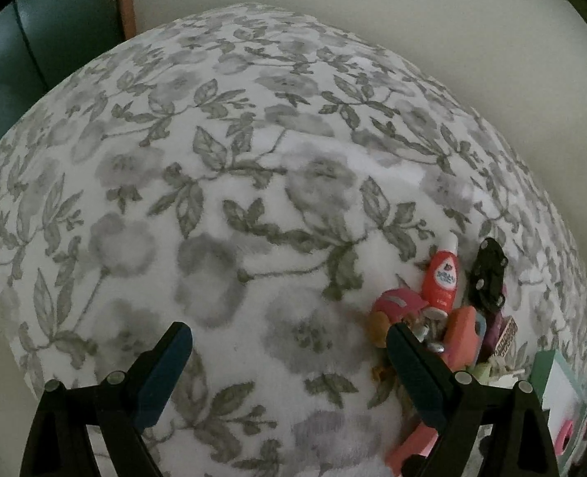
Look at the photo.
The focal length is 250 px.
Which one is less deep in the scene, the surface at x=366, y=250 or the surface at x=192, y=436?
Looks like the surface at x=192, y=436.
I want to know how far the surface at x=434, y=203 is from the surface at x=196, y=415. Roughly is fine.
They're about 0.26 m apart.
Determine whether the surface at x=434, y=203 is positioned farther from the camera than the surface at x=301, y=421.
yes
